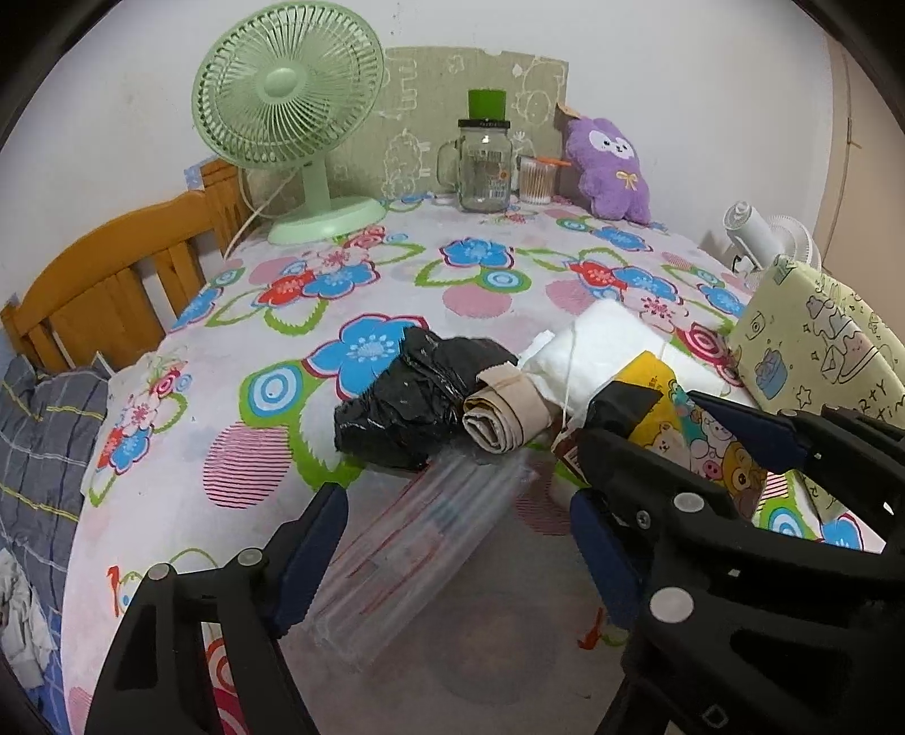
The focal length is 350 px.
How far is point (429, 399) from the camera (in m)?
0.14
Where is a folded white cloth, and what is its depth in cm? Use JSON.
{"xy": [606, 351], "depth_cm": 14.7}
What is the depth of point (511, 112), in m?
0.45
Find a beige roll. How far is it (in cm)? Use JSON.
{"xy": [504, 413], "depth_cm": 13.2}
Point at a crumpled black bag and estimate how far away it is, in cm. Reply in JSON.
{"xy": [413, 407], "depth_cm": 13.9}
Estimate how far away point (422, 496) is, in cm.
12.9
